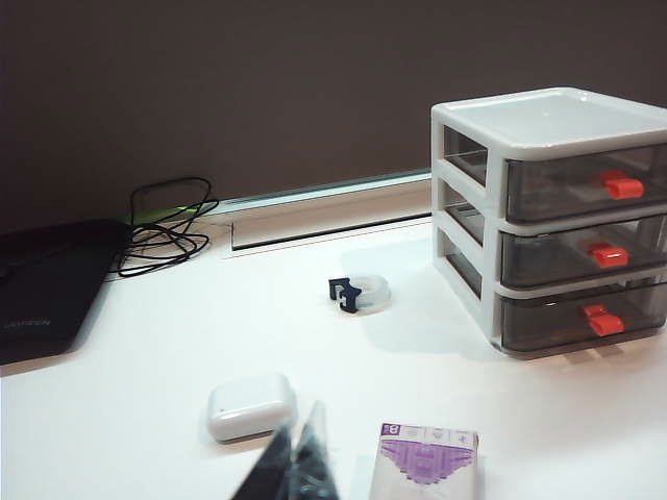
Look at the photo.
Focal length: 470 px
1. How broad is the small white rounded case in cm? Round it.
4 centimeters
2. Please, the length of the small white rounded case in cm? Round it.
6 centimeters
